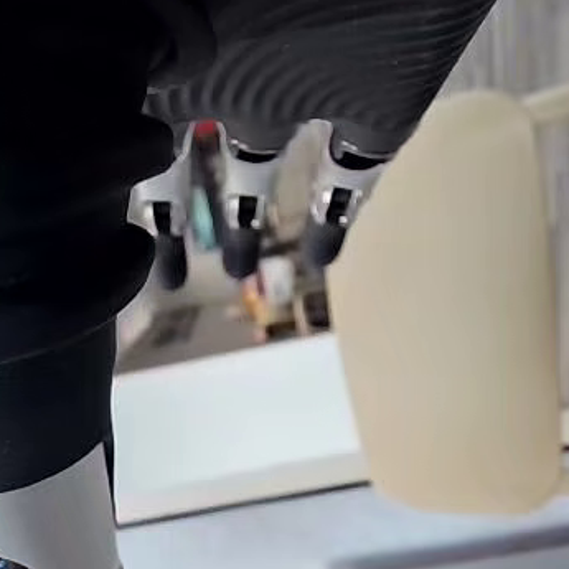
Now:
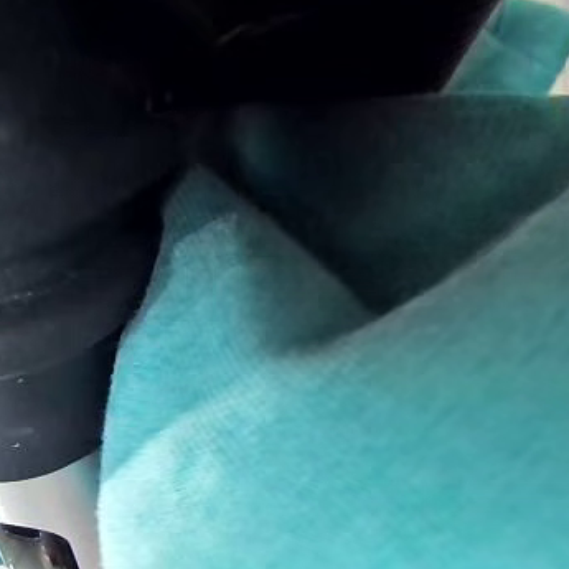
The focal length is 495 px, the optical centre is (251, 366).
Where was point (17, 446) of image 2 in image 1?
on the gripper
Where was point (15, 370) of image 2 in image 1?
on the gripper
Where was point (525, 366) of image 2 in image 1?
out of view
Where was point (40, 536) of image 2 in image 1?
on the gripper
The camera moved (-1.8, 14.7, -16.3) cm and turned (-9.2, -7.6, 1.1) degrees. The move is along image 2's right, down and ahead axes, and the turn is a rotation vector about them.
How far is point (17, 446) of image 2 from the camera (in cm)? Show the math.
Same point in image 1: it moves with the camera, so can't triangulate
Depth ≈ 6.6 cm
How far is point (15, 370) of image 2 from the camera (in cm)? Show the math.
Same point in image 1: it moves with the camera, so can't triangulate
Depth ≈ 5.3 cm
